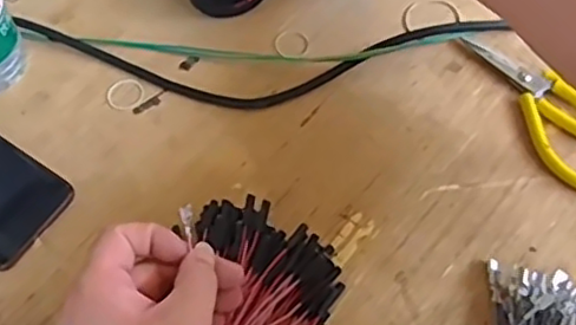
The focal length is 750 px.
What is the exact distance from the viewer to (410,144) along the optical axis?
557mm

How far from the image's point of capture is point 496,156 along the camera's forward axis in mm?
549

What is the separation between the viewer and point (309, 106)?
1.885 ft

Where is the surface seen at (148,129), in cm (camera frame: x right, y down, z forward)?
(-10.7, -2.6, 56.3)

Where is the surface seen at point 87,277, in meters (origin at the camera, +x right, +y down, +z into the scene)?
(-0.103, 0.058, 0.379)

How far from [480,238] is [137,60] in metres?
0.29

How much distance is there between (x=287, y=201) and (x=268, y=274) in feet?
0.23

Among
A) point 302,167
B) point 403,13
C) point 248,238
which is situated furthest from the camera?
point 403,13

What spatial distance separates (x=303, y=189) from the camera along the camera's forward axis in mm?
539

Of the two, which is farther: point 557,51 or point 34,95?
point 34,95

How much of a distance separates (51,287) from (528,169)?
34.4 centimetres

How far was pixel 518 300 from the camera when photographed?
1.594 ft

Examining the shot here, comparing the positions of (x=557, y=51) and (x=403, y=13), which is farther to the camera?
(x=403, y=13)

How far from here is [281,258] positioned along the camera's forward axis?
1.578 ft

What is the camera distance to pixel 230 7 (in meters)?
0.60

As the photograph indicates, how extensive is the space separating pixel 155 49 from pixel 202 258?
0.24 m

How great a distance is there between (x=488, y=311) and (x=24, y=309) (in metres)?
0.30

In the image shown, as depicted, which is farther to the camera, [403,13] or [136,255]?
[403,13]

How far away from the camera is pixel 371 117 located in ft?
1.87

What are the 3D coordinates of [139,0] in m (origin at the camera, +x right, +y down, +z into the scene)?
(-0.127, -0.138, 0.625)

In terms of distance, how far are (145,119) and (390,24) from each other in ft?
0.70

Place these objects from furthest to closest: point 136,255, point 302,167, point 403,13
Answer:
point 403,13 > point 302,167 > point 136,255

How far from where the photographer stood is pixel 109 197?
0.53m
